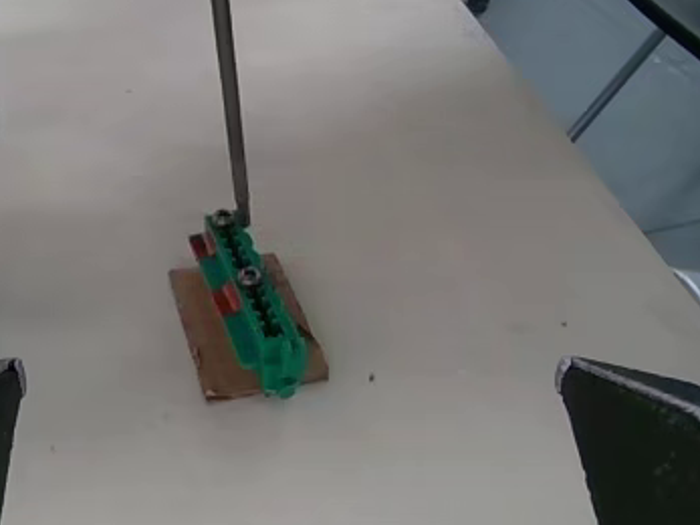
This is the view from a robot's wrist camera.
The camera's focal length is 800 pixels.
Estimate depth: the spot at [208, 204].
8.3 inches
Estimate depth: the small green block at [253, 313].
6.5 inches
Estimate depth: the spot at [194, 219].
8.2 inches
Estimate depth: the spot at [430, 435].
6.5 inches
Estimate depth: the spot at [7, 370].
3.4 inches
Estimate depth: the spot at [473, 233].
8.4 inches
